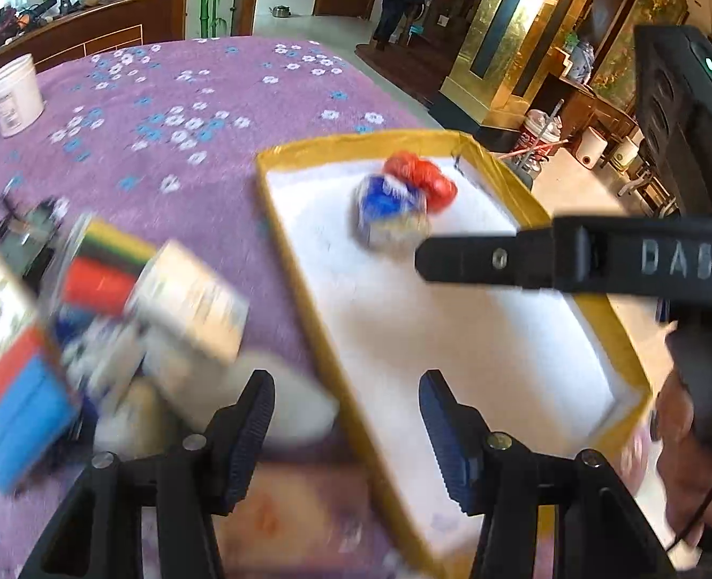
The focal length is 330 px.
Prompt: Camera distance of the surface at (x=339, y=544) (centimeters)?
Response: 12

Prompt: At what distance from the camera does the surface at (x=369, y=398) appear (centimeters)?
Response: 19

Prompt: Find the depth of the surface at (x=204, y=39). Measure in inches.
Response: 17

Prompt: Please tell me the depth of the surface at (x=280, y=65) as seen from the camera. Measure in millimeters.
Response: 437

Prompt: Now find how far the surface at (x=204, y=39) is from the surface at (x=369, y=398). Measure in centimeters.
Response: 66

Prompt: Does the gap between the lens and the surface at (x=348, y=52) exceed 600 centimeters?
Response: no

